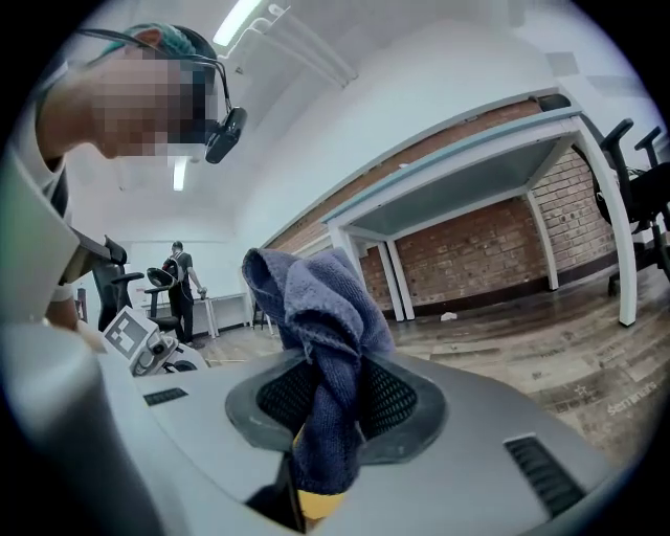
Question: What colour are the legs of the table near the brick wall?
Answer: White

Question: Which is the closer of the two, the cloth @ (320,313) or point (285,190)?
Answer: cloth @ (320,313)

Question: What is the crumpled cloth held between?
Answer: The gripper's jaws

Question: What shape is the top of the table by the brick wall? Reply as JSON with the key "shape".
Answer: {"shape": "rectangular"}

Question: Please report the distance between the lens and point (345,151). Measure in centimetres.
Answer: 141.8

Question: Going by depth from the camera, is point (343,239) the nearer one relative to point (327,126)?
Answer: yes

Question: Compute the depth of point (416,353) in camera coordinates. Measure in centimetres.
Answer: 68.3

